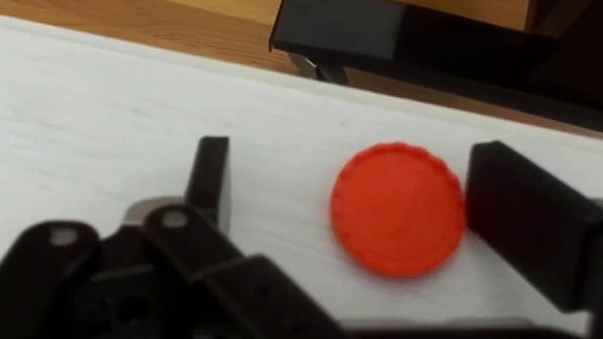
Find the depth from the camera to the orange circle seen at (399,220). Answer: About 16 centimetres.
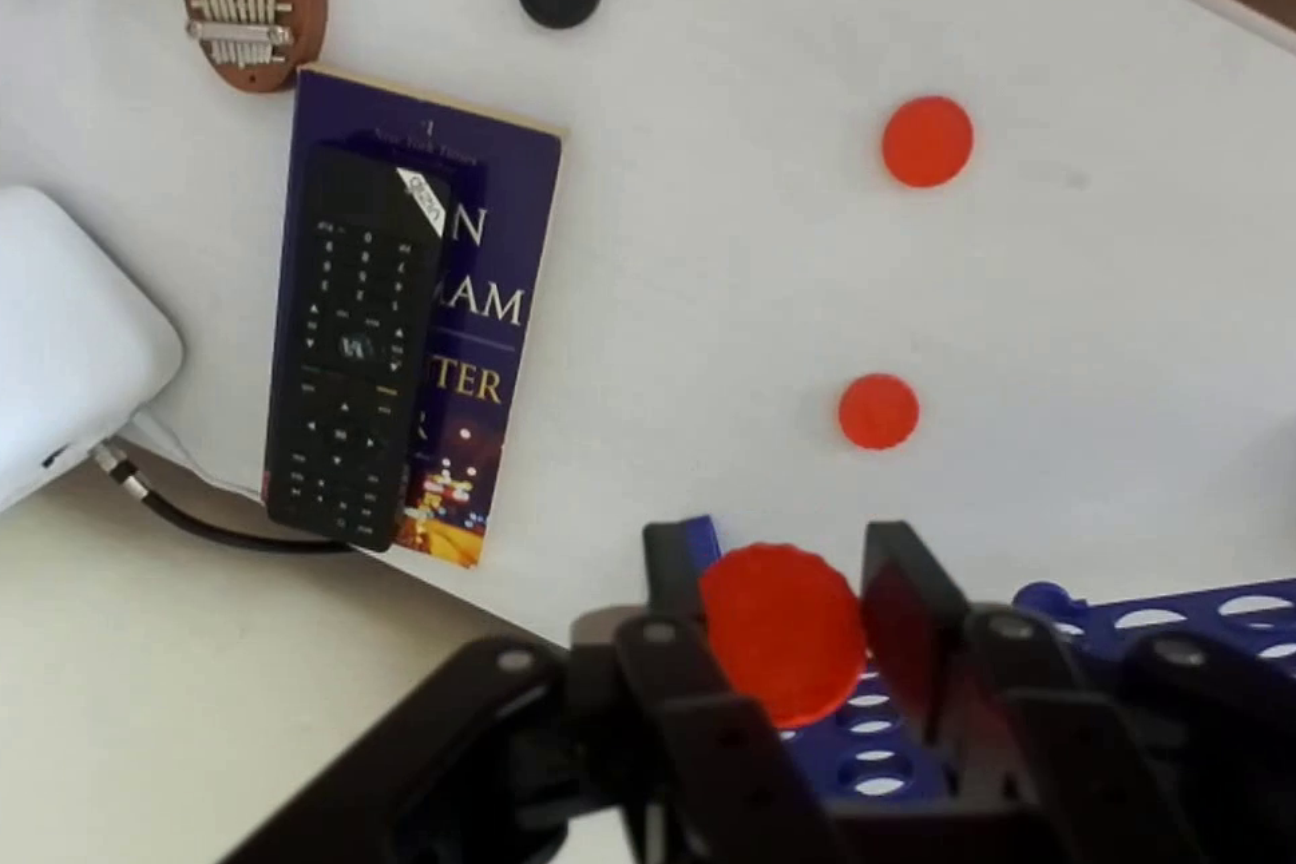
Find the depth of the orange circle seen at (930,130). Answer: About 36 centimetres.
